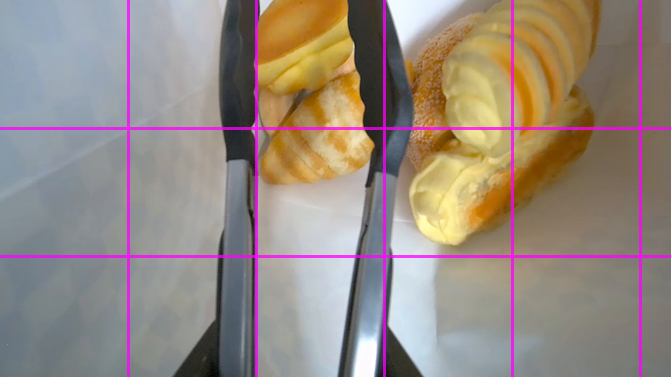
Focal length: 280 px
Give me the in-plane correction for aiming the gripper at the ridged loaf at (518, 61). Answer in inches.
right 5.0, up 2.8

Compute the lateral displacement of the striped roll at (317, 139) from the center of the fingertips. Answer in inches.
right 0.8

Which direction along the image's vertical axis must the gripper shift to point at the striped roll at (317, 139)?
up

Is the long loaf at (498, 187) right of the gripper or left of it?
right

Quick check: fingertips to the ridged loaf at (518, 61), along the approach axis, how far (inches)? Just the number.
4.1

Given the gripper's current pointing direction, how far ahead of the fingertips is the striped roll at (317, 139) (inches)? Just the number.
6.1

